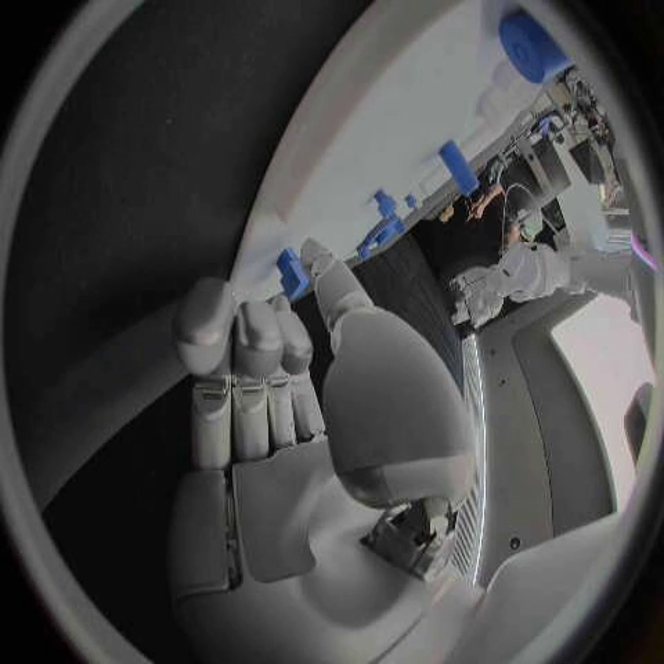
Estimate the distance from the camera to the spot at pixel column 465, row 385.
Answer: 77.6 inches.
What's the camera depth reading for the spot at pixel column 246, row 166?
Answer: 2.2 inches.
how far between the spot at pixel column 361, row 181 and the spot at pixel column 465, row 385
Answer: 104.7 inches.
